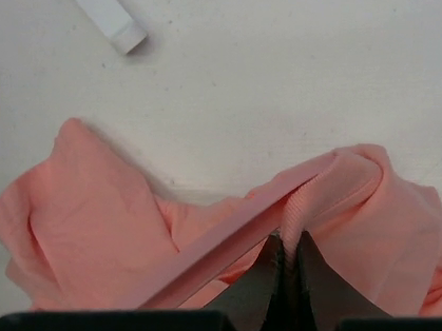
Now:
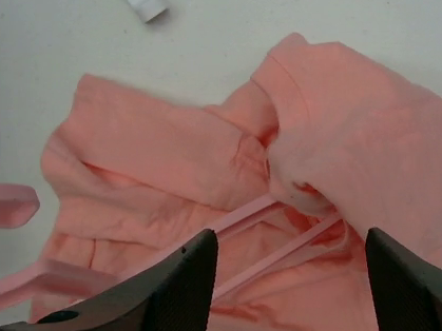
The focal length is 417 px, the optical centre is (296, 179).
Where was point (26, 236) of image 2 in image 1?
[19, 298]
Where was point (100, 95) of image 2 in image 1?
[81, 141]
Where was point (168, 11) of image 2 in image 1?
[148, 39]
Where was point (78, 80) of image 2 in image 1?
[60, 125]
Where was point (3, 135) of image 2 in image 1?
out of view
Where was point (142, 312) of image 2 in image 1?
on the gripper
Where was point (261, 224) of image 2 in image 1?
moved
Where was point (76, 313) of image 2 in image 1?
on the gripper
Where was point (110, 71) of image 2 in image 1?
[91, 111]
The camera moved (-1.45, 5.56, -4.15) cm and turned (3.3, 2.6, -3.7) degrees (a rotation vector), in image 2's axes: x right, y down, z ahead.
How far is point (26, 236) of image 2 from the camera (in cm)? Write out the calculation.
Match in image 1: (19, 298)
Lens distortion: too large to triangulate
Depth: about 38.8 cm
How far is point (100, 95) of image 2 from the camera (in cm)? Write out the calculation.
Match in image 1: (81, 141)
Lens distortion: small
Without the rotation = (81, 141) rotated by (-3.3, -2.6, 3.7) degrees = (60, 150)
Parallax in y = 150 - 95 = 55 px
Pixels from centre = 150 - 179 = -29 px
Depth = (focal length * move down - pixels from centre * move ahead) / parallax = (417 * 5.56 - (-29) * (-4.15)) / 55 = (2318.52 - 120.35) / 55 = 2198.17 / 55 = 40.0 cm
